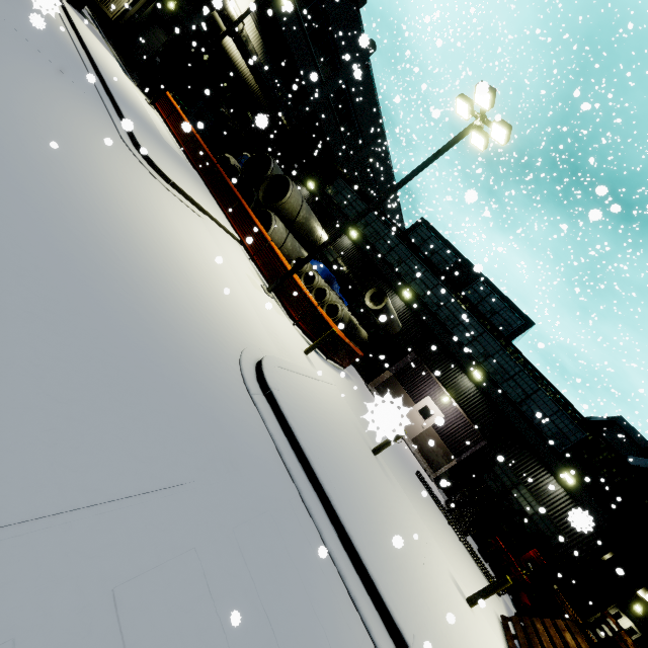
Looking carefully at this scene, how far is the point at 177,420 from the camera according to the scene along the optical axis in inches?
153

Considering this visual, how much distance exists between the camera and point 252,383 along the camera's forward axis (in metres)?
6.19

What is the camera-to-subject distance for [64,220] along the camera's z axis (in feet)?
15.1

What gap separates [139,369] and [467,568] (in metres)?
12.6

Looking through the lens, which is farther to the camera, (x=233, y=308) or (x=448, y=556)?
(x=448, y=556)

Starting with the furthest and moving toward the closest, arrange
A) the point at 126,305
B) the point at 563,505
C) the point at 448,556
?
the point at 563,505, the point at 448,556, the point at 126,305

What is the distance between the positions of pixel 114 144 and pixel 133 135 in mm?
1797

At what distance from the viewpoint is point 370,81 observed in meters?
27.5

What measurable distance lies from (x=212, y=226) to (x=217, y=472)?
402 inches

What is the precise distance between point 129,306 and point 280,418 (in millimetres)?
3151

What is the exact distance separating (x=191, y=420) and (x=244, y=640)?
87.6 inches

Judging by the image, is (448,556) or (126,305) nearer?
(126,305)

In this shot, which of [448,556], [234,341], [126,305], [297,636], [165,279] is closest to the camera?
[297,636]

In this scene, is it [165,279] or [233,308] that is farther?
[233,308]

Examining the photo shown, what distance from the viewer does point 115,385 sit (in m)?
3.45

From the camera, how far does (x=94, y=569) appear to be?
7.33ft

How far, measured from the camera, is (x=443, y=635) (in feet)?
18.5

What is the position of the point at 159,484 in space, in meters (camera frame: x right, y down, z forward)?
(-1.57, 1.53, 3.10)

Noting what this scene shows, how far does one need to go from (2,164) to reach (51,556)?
16.0 ft

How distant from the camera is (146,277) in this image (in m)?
5.52

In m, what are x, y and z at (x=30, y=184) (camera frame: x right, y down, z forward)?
(-4.06, -1.93, 4.49)

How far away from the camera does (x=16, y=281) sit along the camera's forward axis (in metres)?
3.23

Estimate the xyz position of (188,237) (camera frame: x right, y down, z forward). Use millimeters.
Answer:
(-3778, -2419, 9055)
